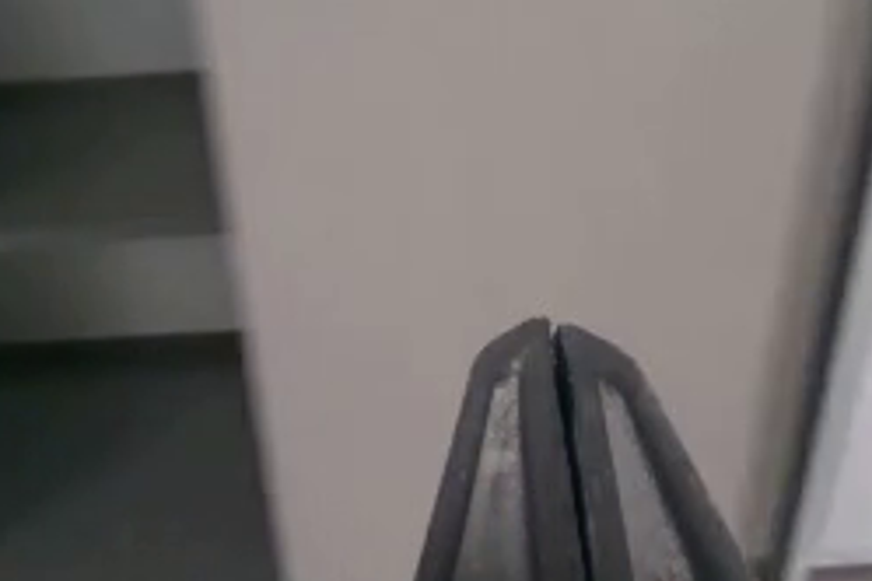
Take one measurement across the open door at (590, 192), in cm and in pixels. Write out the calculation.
Physical size: about 21.2 cm
Edge pixels: (225, 192), (842, 192)
Apparent size = 842 - 225 = 617 px
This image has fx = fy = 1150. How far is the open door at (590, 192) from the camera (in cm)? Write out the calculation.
Depth = focal length * physical size / apparent size = 1150 * 21.2 / 617 = 39.5 cm
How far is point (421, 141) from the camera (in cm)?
39.5
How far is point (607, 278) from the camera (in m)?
0.41
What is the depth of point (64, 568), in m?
0.51
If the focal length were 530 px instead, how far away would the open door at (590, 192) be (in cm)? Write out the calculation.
Depth = focal length * physical size / apparent size = 530 * 21.2 / 617 = 18.2 cm
